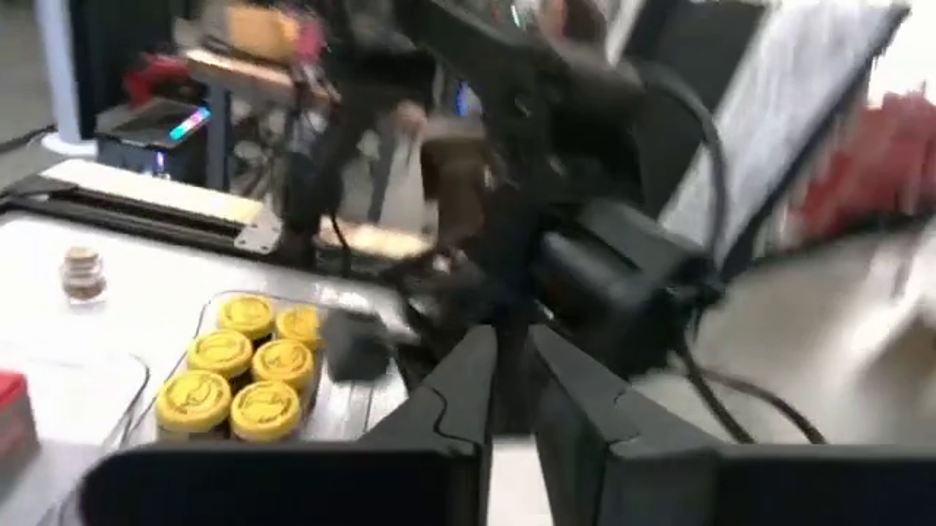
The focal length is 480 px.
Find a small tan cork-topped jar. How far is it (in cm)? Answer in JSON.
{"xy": [82, 268], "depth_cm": 51.7}
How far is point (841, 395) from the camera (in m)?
2.514
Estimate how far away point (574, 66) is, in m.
0.229
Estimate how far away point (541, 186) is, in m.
0.240
